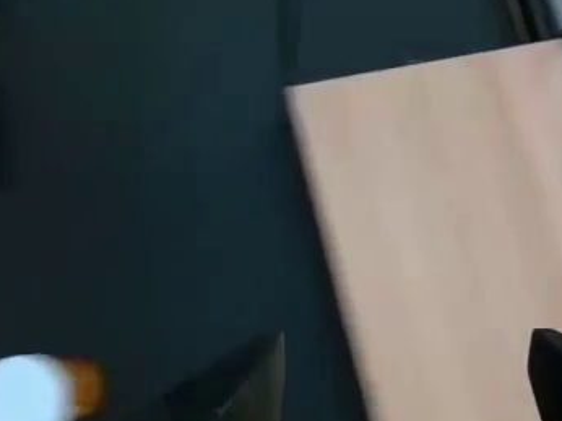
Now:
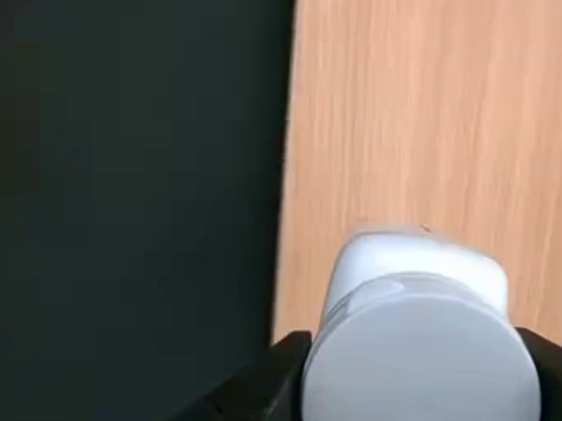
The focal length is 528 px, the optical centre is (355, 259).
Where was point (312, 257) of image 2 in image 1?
[392, 387]
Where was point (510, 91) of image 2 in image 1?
[487, 221]
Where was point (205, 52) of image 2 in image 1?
[269, 268]
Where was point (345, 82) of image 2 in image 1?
[372, 259]
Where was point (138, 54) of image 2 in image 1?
[226, 286]
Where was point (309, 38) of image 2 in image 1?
[339, 240]
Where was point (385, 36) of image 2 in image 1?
[388, 219]
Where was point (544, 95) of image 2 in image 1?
[512, 214]
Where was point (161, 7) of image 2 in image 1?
[231, 250]
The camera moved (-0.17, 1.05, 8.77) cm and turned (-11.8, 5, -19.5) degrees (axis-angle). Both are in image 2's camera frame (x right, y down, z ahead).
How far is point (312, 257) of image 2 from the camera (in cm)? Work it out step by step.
Match in image 1: (392, 387)
Lens distortion: small
Without the rotation = (392, 387) rotated by (11.8, -5, 19.5) degrees = (321, 275)
Shift in y = 275 - 257 = 18 px
Pixels from centre = 275 - 259 = 16 px
Depth = (focal length · move down - pixels from centre · move ahead) / shift = (528 · 1.05 - 16 · 8.77) / 18 = (554.4 - 140.32) / 18 = 414.08 / 18 = 23.0 cm
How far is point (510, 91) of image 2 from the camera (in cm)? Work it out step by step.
Match in image 1: (487, 221)
Lens distortion: small
Without the rotation = (487, 221) rotated by (11.8, -5, 19.5) degrees = (466, 152)
Shift in y = 152 - 91 = 61 px
Pixels from centre = 152 - 259 = -107 px
Depth = (focal length · move down - pixels from centre · move ahead) / shift = (528 · 1.05 - (-107) · 8.77) / 61 = (554.4 - (-938.39)) / 61 = 1492.79 / 61 = 24.5 cm
